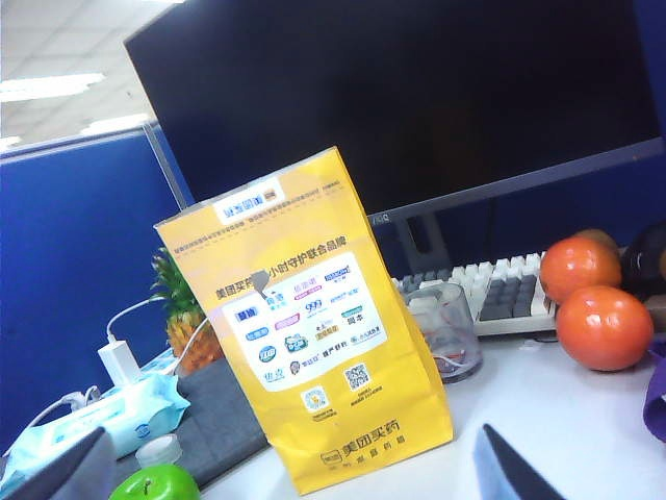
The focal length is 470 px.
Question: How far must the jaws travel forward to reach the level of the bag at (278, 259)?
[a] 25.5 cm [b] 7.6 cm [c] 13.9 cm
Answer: a

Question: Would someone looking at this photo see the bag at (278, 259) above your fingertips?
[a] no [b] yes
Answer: b

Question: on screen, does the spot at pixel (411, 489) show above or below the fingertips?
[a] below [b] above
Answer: a

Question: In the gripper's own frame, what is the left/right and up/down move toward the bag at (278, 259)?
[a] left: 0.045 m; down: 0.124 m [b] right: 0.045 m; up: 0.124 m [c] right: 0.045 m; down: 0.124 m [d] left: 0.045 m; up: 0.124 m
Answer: a

